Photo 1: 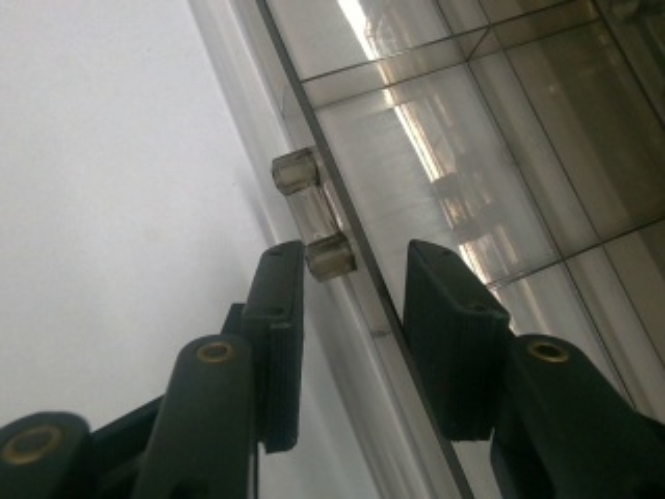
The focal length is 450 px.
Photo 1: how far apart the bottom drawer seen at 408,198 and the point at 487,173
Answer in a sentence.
I'd say 0.029 m.

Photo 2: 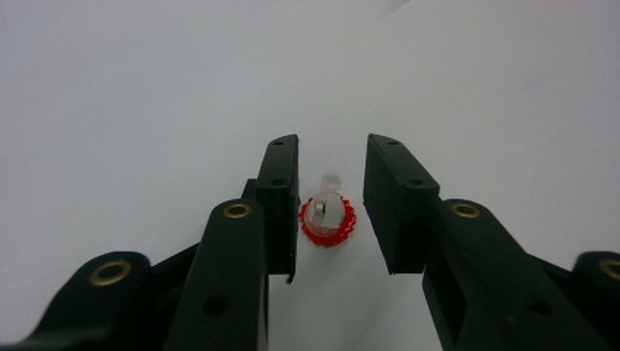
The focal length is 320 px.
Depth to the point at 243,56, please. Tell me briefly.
Approximately 0.183 m.

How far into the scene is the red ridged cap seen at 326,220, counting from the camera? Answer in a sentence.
I'd say 0.128 m.

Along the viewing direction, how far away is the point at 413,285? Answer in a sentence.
The point at 413,285 sits about 0.127 m away.

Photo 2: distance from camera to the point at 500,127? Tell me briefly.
0.163 m, roughly.

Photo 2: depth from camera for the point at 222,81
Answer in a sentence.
The camera is 0.175 m from the point at 222,81.

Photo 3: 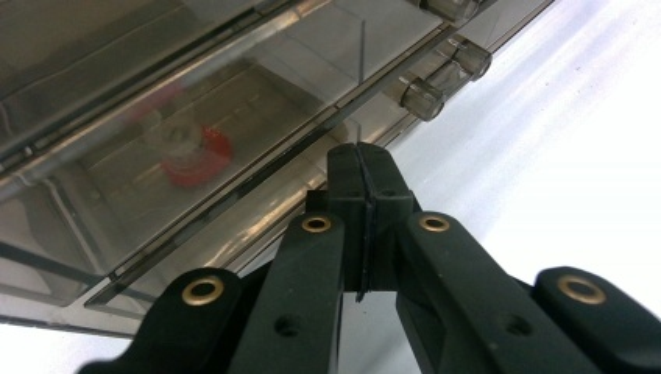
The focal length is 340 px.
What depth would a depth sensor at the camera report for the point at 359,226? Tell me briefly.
0.077 m or so.

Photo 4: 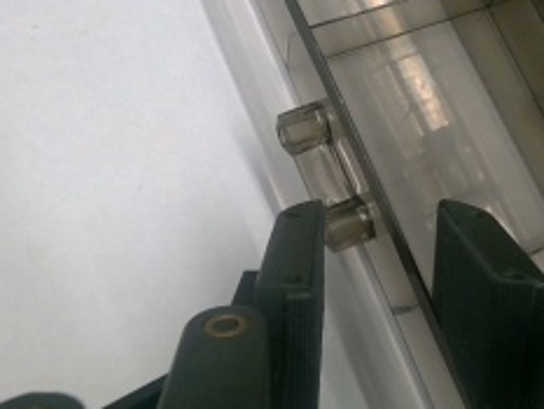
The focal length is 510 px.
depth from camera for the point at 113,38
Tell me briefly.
Roughly 0.142 m.

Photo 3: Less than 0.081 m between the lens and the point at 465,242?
Yes

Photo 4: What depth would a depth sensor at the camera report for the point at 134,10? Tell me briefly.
Around 0.145 m.

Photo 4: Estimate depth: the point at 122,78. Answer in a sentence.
It's about 0.139 m away.

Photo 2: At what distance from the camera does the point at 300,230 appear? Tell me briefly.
Somewhere near 0.137 m.

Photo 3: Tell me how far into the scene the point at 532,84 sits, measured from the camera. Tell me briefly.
Maybe 0.135 m.

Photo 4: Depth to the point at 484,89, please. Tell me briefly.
About 0.145 m.

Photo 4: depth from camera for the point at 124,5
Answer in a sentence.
I'd say 0.145 m.

